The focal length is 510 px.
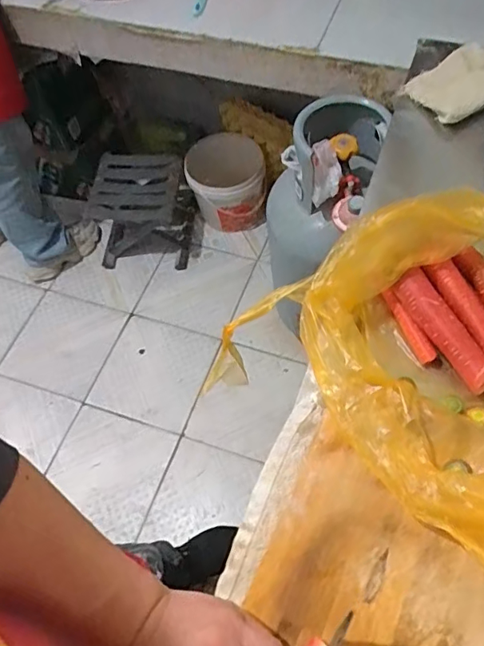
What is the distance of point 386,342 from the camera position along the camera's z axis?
0.609 metres

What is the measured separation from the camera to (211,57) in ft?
3.311

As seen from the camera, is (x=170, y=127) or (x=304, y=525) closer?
(x=304, y=525)

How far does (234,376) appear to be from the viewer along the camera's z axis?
0.716 meters

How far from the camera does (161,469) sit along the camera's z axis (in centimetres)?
135.7

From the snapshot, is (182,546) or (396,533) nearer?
(396,533)

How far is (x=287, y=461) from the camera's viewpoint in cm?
54.4

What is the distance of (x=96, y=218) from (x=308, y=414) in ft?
4.121

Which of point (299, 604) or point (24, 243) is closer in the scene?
point (299, 604)

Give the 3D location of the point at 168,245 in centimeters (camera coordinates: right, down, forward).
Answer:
(-24.4, -25.8, 171.3)

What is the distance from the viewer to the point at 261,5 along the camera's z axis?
3.817 ft

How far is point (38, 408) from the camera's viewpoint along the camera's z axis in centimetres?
150.6

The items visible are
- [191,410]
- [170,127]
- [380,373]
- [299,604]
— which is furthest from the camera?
[170,127]

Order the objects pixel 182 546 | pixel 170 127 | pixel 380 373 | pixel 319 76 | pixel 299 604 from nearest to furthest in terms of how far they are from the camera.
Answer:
pixel 299 604 < pixel 380 373 < pixel 319 76 < pixel 182 546 < pixel 170 127

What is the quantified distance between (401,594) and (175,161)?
1.380 metres

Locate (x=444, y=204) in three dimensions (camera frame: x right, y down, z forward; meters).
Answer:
(0.211, -0.123, 0.521)

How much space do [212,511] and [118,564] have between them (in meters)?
0.904

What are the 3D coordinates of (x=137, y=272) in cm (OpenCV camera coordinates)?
(-34.3, -16.7, 171.3)

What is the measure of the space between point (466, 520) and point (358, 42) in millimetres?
1154

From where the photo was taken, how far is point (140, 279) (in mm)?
1696

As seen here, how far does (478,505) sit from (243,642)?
0.220 m

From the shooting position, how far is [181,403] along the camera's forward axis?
1.440 metres

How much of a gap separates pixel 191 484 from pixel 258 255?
740 millimetres
